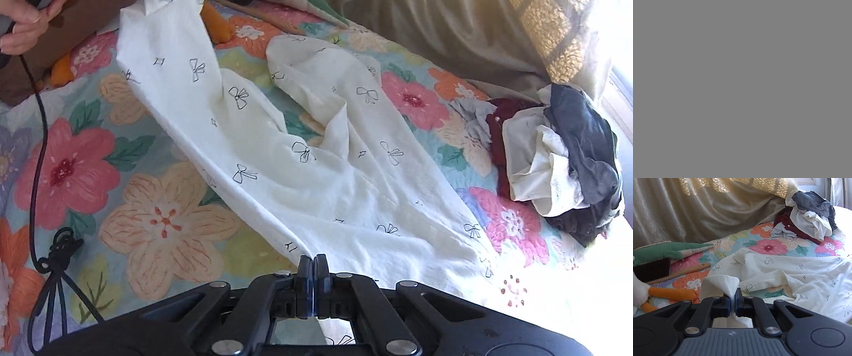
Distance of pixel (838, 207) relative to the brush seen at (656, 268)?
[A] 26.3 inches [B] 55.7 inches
[B] 55.7 inches
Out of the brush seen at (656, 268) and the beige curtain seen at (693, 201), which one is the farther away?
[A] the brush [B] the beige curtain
[B] the beige curtain
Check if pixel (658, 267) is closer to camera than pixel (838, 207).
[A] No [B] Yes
[B] Yes
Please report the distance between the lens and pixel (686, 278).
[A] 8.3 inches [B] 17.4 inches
[B] 17.4 inches
